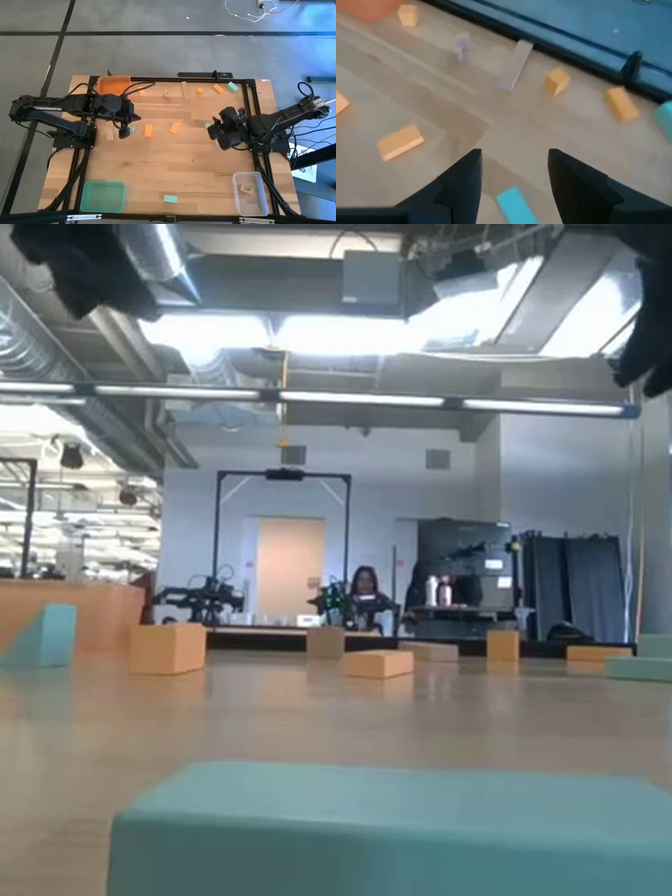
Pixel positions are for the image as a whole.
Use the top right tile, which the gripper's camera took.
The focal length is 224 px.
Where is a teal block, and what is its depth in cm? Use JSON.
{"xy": [518, 211], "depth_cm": 27.8}
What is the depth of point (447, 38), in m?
0.47
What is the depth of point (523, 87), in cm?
40.1
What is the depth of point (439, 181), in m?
0.07
